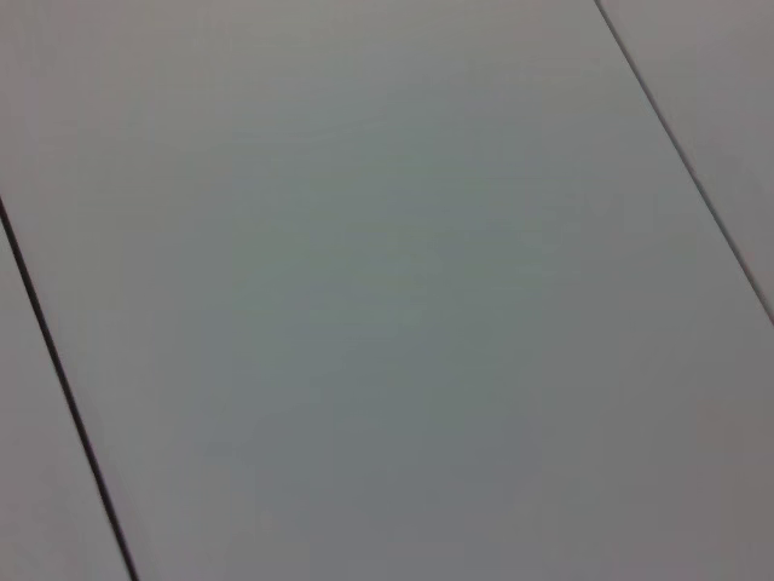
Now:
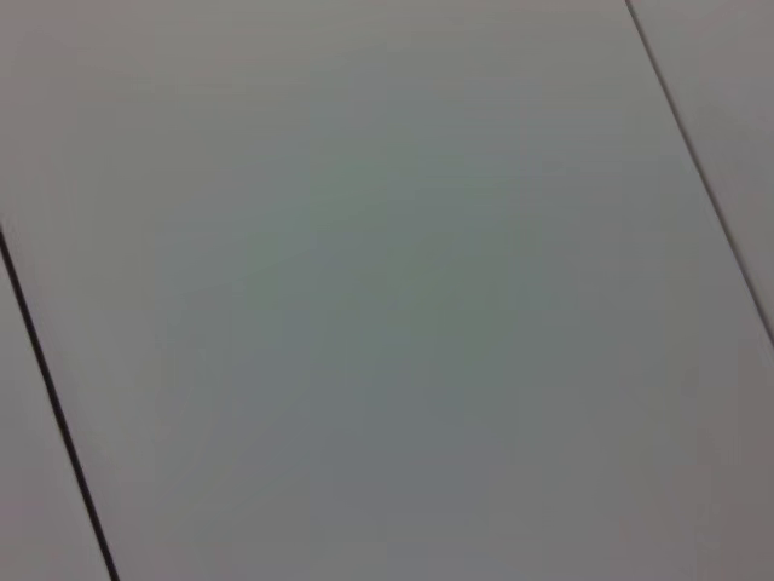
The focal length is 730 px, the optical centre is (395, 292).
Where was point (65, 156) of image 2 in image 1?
[106, 260]
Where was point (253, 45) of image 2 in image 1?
[276, 139]
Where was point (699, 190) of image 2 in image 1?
[717, 241]
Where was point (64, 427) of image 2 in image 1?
[117, 525]
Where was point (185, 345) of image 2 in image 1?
[229, 434]
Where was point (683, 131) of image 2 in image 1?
[696, 184]
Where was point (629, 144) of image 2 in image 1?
[643, 202]
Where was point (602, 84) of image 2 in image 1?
[612, 146]
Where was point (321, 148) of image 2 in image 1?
[346, 231]
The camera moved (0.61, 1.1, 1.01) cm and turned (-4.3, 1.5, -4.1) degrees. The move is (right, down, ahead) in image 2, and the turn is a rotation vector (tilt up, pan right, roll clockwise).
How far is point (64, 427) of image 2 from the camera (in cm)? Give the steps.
Match in image 1: (117, 525)
Lens distortion: small
Corrected for the turn = (117, 525) rotated by (4.3, -1.5, 4.1) degrees = (87, 447)
Shift in x = 87 − 64 = 23 px
Pixels from centre = 87 − 395 = -308 px
Depth = (focal length × move right − pixels from centre × move ahead) ÷ shift = (730 × 0.61 − (-308) × 1.01) ÷ 23 = (445.3 − (-311.08)) ÷ 23 = 756.38 ÷ 23 = 32.9 cm
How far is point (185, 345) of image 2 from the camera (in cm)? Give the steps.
Match in image 1: (229, 434)
Lens distortion: small
Corrected for the turn = (229, 434) rotated by (4.3, -1.5, 4.1) degrees = (203, 366)
Shift in y = 366 − 345 = 21 px
Pixels from centre = 366 − 292 = 74 px
Depth = (focal length × move down − pixels from centre × move ahead) ÷ shift = (730 × 1.1 − 74 × 1.01) ÷ 21 = (803 − 74.74) ÷ 21 = 728.26 ÷ 21 = 34.7 cm
